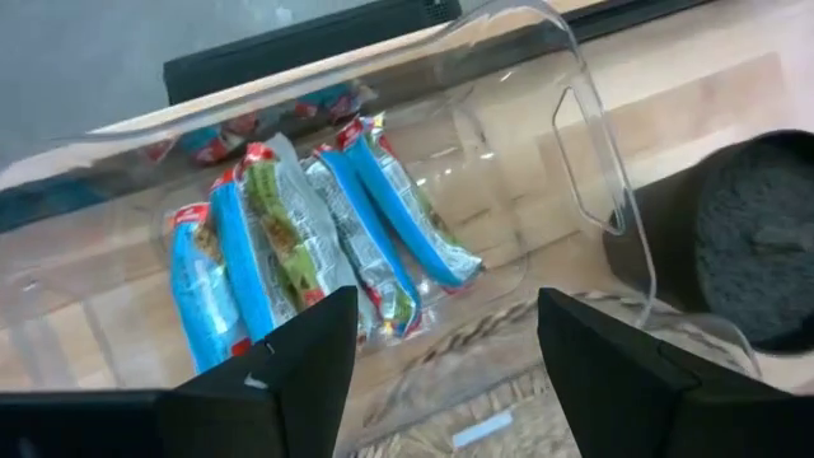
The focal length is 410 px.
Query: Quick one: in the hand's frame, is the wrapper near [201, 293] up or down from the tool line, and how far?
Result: Down 5.7 cm
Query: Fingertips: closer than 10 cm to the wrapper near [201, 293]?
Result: No
